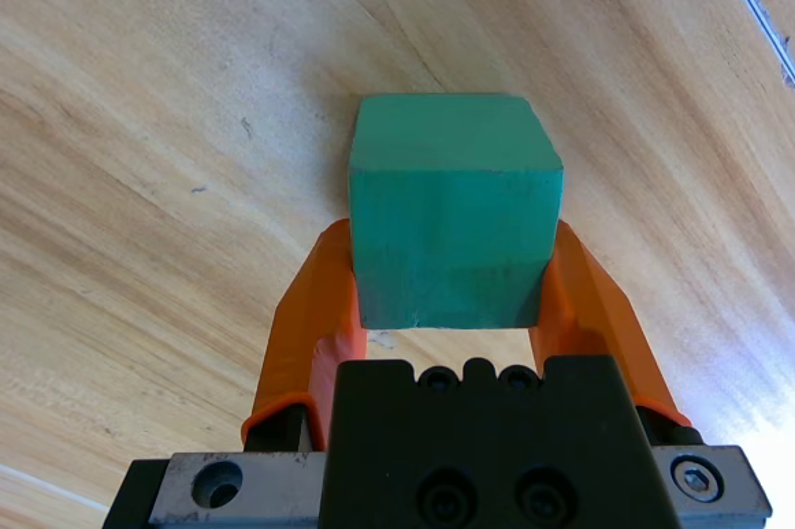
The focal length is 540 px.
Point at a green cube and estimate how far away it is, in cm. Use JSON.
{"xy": [457, 172], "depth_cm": 9.8}
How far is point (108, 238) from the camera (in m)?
0.152
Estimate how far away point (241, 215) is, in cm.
14.9
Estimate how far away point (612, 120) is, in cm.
14.0
